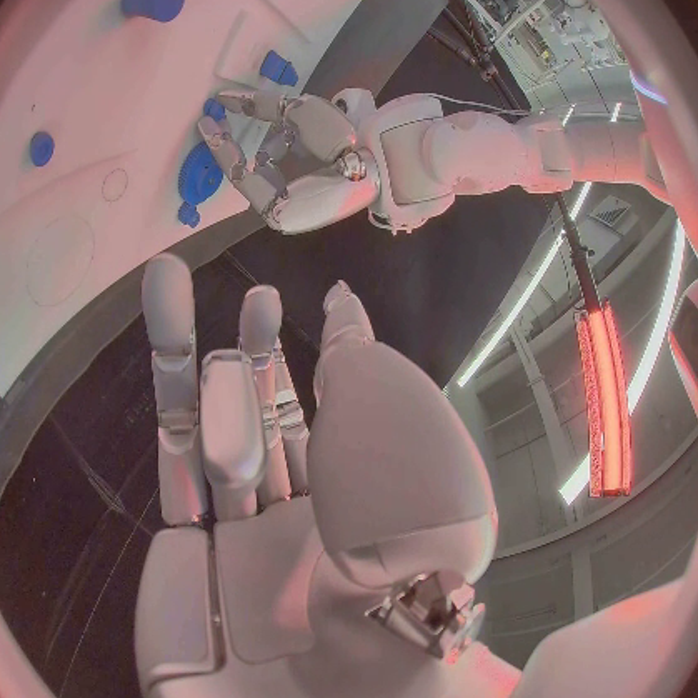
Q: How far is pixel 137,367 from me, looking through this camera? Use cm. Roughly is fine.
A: 52 centimetres.
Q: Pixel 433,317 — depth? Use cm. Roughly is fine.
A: 101 centimetres.
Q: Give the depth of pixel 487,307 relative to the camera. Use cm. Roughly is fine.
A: 98 centimetres.
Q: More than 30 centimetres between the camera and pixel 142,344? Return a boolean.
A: True
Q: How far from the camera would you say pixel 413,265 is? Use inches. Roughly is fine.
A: 35 inches.
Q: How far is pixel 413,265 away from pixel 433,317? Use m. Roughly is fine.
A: 0.23 metres.
